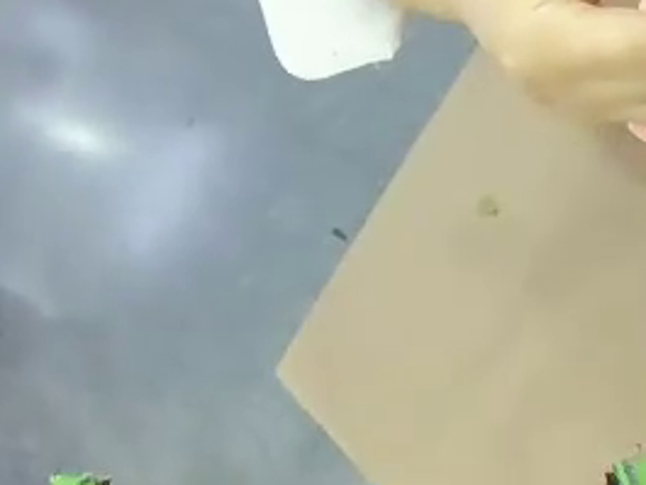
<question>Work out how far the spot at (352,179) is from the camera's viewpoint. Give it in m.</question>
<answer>1.95</answer>
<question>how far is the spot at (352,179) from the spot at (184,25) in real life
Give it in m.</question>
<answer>0.80</answer>
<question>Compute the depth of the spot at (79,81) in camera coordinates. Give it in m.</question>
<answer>2.70</answer>
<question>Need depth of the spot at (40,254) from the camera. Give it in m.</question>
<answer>2.67</answer>
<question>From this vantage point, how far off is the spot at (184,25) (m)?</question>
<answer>2.41</answer>
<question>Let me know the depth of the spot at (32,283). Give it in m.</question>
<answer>2.68</answer>
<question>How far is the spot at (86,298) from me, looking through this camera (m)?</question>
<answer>2.49</answer>
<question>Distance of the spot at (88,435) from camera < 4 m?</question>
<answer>yep</answer>
